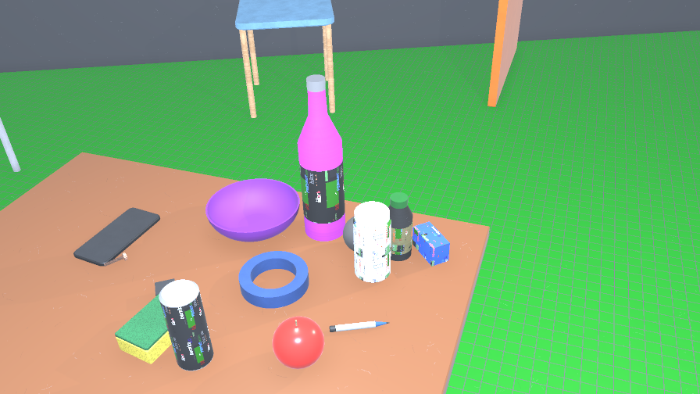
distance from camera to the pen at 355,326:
36.5in
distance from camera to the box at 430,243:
40.7in
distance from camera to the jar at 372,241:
37.8in
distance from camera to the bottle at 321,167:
40.2in
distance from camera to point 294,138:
108.3in
